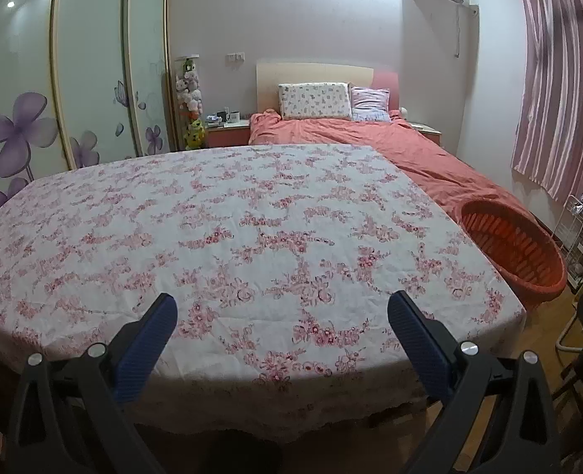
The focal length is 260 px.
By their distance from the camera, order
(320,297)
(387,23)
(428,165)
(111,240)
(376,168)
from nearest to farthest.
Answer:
(320,297), (111,240), (376,168), (428,165), (387,23)

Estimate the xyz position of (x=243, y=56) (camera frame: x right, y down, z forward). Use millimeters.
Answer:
(-447, -1698, 1965)

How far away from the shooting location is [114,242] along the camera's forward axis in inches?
11.57

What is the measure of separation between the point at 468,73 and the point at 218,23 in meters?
2.95

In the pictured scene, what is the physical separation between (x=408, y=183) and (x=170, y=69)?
2477 millimetres

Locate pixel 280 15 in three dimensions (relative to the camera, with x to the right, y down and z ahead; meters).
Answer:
(-0.087, -2.079, 1.750)

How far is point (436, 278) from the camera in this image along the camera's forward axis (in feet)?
0.83

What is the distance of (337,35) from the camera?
6.288 feet

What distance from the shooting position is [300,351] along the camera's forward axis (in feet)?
0.62

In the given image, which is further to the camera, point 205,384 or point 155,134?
point 155,134

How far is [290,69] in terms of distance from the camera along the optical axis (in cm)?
204.0

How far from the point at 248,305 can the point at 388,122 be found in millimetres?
2437

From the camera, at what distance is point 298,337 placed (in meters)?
0.20

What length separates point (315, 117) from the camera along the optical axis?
2.09 metres

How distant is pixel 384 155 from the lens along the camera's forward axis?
142.3 cm

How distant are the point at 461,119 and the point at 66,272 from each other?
3.69 m

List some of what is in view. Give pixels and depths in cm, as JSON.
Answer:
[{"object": "pink floral cloth", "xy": [223, 237], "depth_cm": 30.8}]
